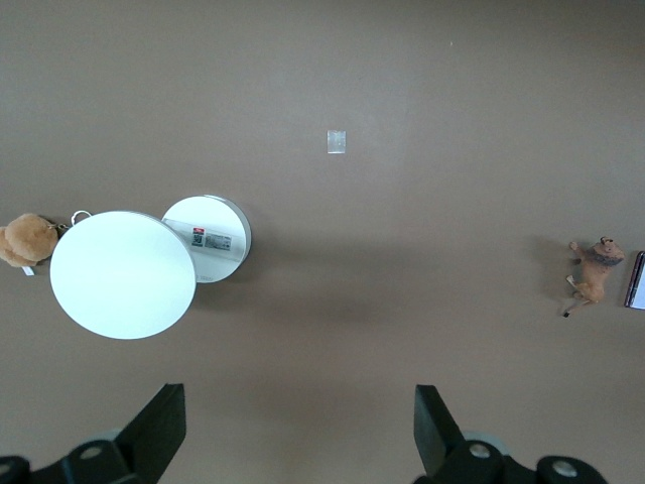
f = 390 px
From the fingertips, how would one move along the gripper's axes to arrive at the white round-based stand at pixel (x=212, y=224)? left: 14.1 cm, up: 6.0 cm, forward: 36.0 cm
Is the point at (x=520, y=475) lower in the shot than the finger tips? yes
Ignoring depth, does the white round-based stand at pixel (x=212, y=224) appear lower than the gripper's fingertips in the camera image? no
